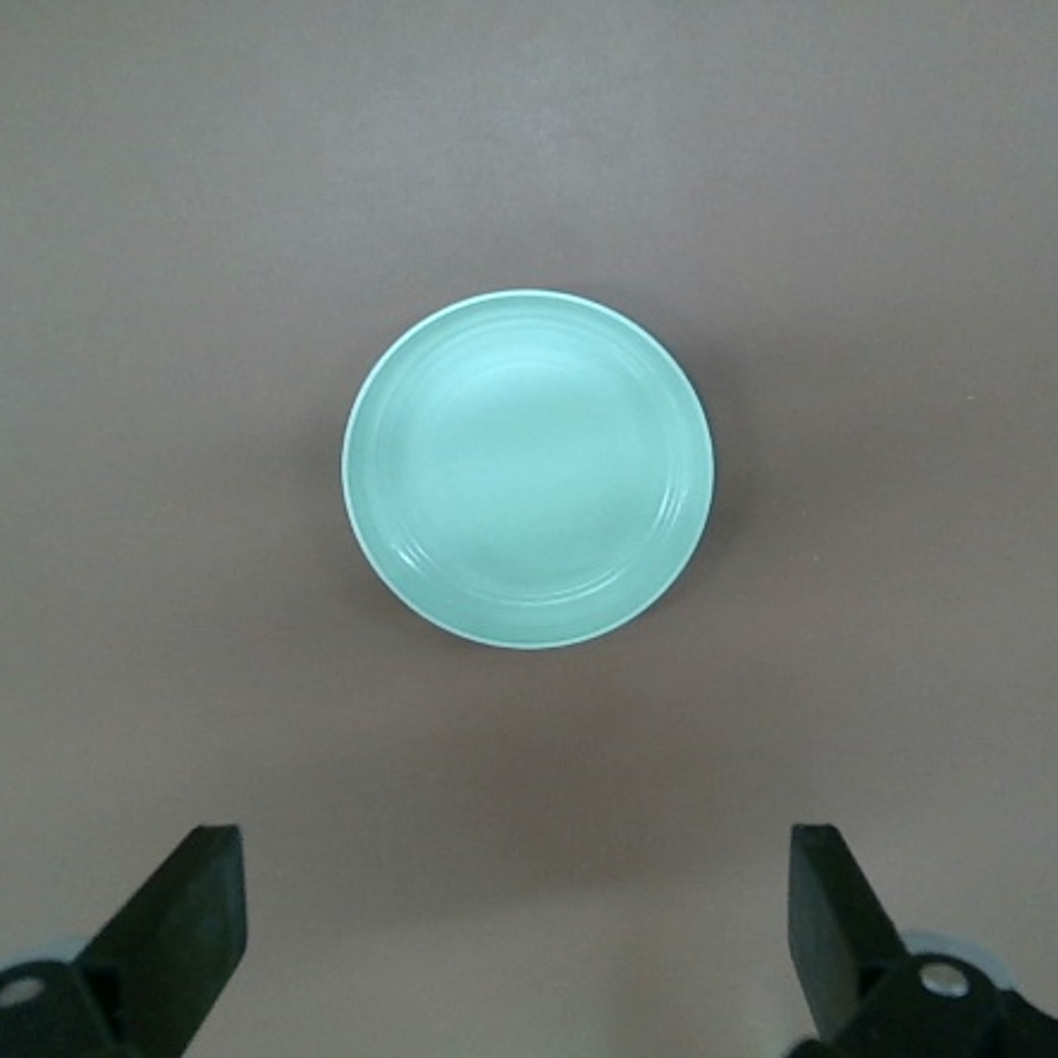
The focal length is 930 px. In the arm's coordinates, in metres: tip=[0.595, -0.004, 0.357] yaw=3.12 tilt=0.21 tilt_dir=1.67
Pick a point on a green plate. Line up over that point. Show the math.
Green plate: pixel (526, 450)
Spot straight below the gripper: (541, 417)
Offset right in the image ≈ -0.009 m
Offset up in the image ≈ -0.017 m
Image right, in the arm's axes = (cos(yaw), sin(yaw)) = (cos(3.12), sin(3.12)) = (-1.000, 0.022)
Image up, in the arm's axes = (-sin(yaw), cos(yaw)) = (-0.022, -1.000)
Move = offset right · image right + offset up · image up = -0.009 · (-1.000, 0.022) + (-0.017) · (-0.022, -1.000) = (0.009, 0.017) m
New position = tip + move = (0.595, -0.004) + (0.009, 0.017) = (0.604, 0.013) m
Distance to move = √(0.009² + 0.017²) = 0.019 m
Lined up before moving (within 0.02 m)? 0.019 < 0.02, so yes
